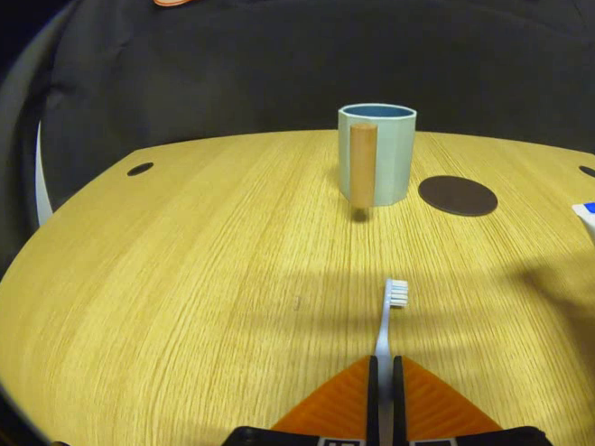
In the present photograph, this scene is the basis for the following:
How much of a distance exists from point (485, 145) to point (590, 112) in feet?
0.986

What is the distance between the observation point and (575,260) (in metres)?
0.167

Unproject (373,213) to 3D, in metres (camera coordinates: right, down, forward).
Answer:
(0.071, -0.011, 0.267)

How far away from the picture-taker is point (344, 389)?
0.103m

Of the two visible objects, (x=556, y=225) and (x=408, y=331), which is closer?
(x=408, y=331)

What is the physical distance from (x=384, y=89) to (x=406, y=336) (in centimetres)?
44.7

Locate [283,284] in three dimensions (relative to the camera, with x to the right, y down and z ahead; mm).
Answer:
(-11, 50, 207)

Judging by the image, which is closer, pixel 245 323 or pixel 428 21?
pixel 245 323

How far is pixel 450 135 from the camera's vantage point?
1.464 feet

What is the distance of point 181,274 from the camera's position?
231 millimetres

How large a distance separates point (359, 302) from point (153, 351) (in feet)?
0.506

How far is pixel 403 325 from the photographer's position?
16.1 centimetres

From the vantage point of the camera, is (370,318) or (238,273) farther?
(238,273)

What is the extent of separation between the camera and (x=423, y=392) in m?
0.092

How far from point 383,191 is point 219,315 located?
0.192 m

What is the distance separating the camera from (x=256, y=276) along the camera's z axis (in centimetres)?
21.7

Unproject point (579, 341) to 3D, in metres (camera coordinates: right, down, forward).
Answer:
(0.184, 0.094, 0.108)

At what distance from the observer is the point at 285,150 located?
16.82 inches

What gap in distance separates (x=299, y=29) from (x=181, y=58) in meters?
0.232

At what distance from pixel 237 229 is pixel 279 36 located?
14.85 inches

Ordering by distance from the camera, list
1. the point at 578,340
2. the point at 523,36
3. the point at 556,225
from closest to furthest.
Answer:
the point at 578,340 → the point at 556,225 → the point at 523,36

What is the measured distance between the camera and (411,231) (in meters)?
0.237

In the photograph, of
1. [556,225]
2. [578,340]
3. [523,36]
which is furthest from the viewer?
[523,36]
